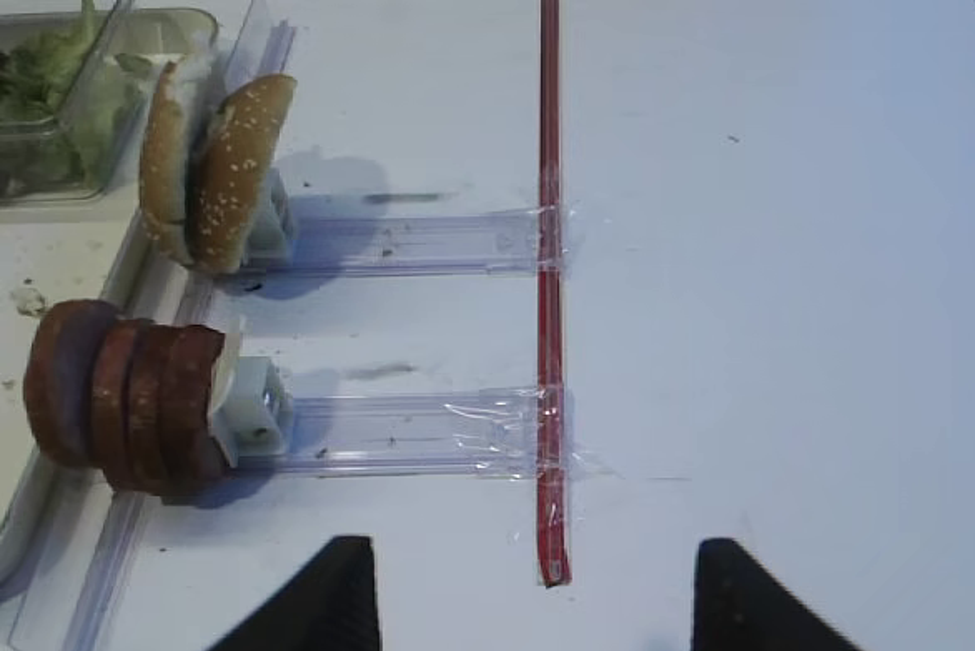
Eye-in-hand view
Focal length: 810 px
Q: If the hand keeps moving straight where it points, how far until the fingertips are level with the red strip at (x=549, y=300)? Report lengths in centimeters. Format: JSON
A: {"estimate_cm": 25.8}
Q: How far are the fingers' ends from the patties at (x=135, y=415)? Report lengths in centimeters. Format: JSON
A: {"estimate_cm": 20.3}
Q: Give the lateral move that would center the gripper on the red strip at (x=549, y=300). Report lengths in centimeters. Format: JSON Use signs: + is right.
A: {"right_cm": 0.8}
